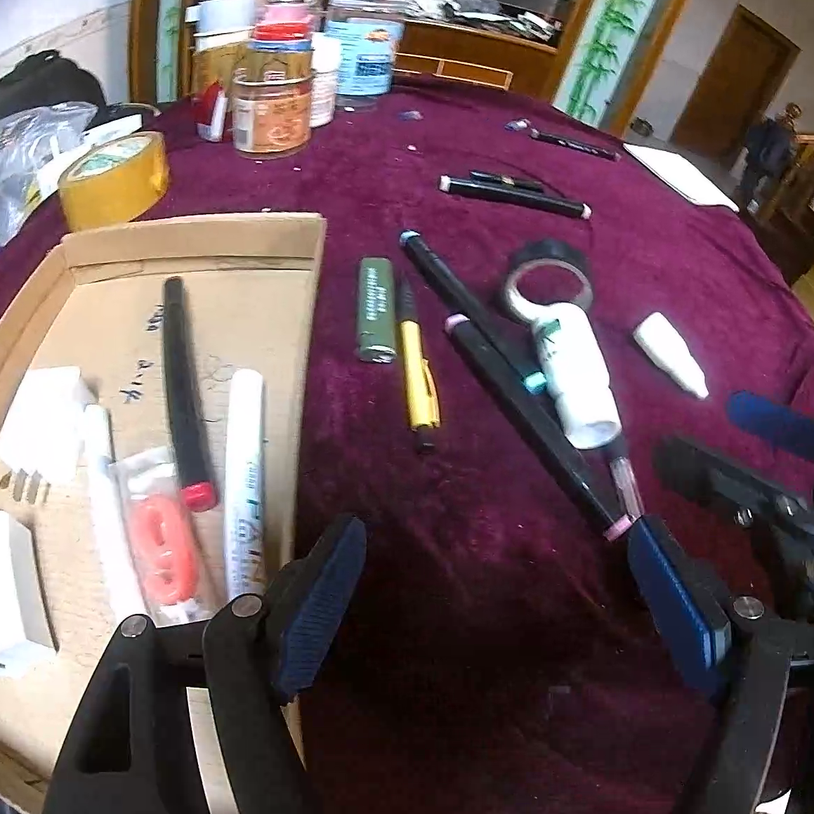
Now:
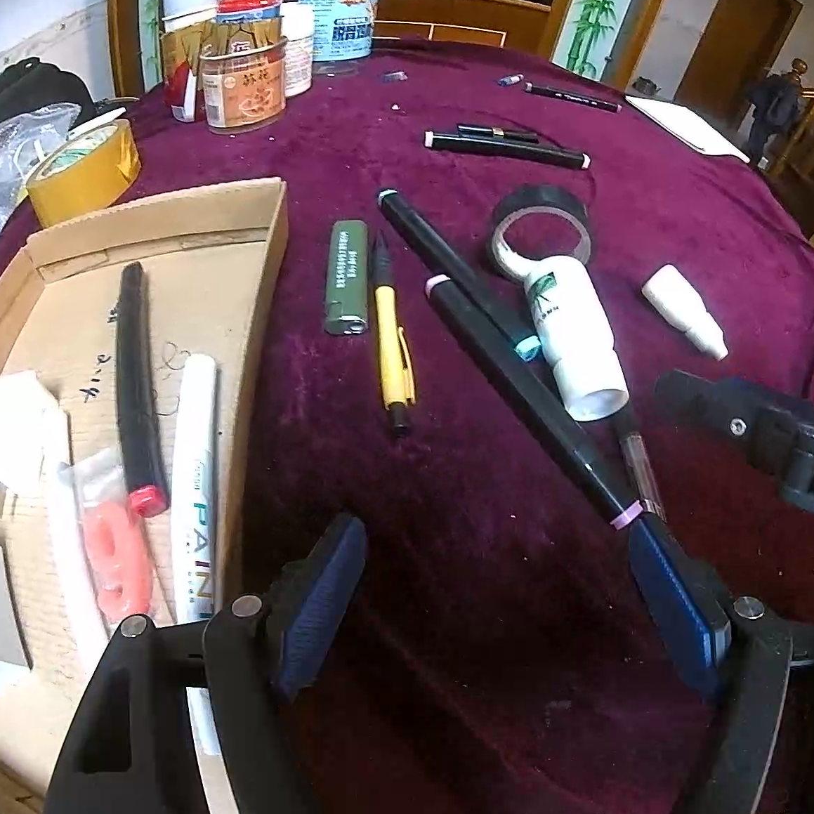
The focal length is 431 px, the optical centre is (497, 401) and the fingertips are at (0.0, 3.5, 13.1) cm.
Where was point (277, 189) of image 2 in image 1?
[317, 224]
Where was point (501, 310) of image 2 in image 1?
[511, 349]
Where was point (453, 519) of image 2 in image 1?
[470, 527]
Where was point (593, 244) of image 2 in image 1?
[593, 293]
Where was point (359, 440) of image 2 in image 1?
[389, 455]
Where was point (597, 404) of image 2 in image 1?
[593, 433]
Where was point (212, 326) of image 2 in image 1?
[254, 344]
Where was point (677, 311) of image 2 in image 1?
[663, 355]
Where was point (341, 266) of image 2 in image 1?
[371, 300]
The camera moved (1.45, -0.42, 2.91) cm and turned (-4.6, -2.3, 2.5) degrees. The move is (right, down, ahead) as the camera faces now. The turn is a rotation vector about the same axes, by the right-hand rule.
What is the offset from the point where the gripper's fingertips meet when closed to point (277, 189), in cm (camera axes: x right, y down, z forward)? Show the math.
Match in image 1: (317, 224)
Lens distortion: too large to triangulate
Depth: about 18.1 cm
Right of the camera: about -11.3 cm
Down from the camera: about -10.9 cm
Offset = (right, down, depth) - fingertips = (-11.3, -10.9, 18.1) - (0.0, 3.5, 13.1) = (-11.3, -14.4, 5.0) cm
Between the fingers? no
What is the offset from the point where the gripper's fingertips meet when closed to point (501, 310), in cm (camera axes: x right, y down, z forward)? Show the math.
Match in image 1: (511, 349)
Lens distortion: small
Corrected for the turn = (511, 349) rotated by (4.6, 2.3, -2.5) degrees = (526, 312)
Parallax in x = 526 - 501 = 25 px
Pixels from centre = 526 - 497 = 29 px
Depth = (focal length * move right - pixels from centre * move ahead) / parallax = (431 * 1.45 - 29 * 2.91) / 25 = (624.95 - 84.39) / 25 = 540.56 / 25 = 21.6 cm
Right of the camera = (x - centre x) * depth / focal length = (501 - 497) * 21.6 / 431 = 0.2 cm
Down from the camera = (y - centre y) * depth / focal length = (310 - 401) * 21.6 / 431 = -4.6 cm
Offset = (right, down, depth) - fingertips = (0.2, -4.6, 21.6) - (0.0, 3.5, 13.1) = (0.2, -8.1, 8.5) cm
Between the fingers? no
